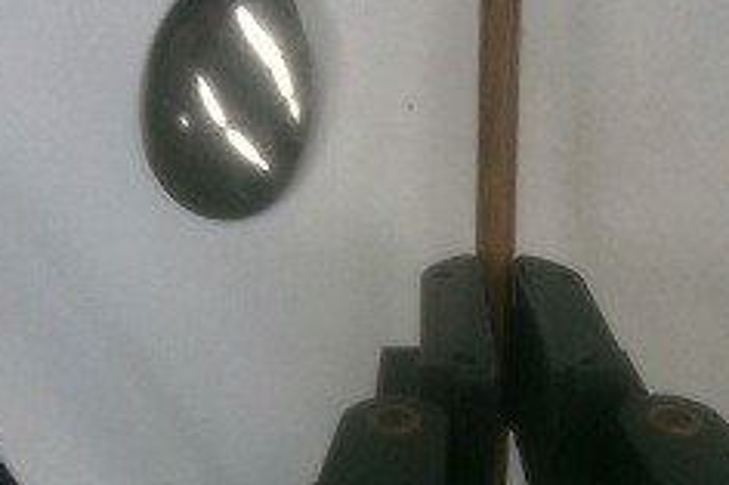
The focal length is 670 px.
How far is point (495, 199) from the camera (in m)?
0.091
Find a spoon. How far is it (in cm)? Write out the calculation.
Location: (230, 75)
Endpoints: (152, 55), (307, 55)
Apparent span = 307 - 152 = 155 px
Physical span ≈ 3.2 cm
Distance = focal length * physical span / apparent span = 670 * 3.2 / 155 = 13.8 cm
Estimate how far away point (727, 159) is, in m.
0.126
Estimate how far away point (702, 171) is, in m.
0.126
